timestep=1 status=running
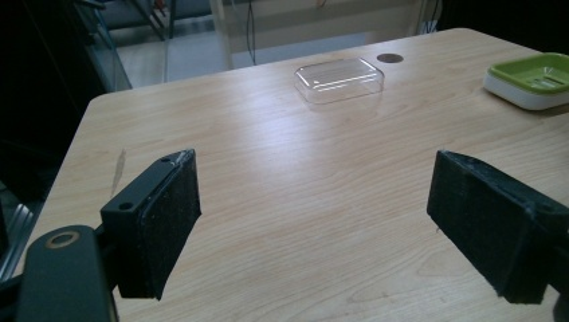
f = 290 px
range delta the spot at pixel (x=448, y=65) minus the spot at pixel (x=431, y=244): 28 cm
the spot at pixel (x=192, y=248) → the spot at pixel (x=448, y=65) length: 53 cm
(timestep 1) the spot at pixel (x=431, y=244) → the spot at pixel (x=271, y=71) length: 43 cm
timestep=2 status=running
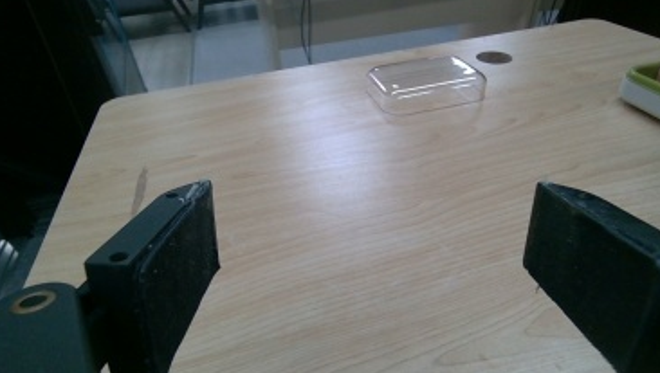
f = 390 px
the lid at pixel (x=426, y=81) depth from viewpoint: 48 cm
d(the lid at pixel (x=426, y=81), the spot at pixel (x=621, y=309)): 44 cm
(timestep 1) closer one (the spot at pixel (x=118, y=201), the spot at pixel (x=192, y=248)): the spot at pixel (x=118, y=201)
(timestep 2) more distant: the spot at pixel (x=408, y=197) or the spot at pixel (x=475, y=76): the spot at pixel (x=475, y=76)
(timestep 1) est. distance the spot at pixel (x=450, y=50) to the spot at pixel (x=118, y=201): 68 cm
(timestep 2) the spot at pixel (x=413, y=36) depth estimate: 159 cm
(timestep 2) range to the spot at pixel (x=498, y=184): 35 cm
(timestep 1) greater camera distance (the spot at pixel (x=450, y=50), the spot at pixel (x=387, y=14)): the spot at pixel (x=387, y=14)
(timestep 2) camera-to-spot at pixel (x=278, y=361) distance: 23 cm
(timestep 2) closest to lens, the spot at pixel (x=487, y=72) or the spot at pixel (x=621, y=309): the spot at pixel (x=621, y=309)
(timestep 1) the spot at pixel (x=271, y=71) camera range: 57 cm
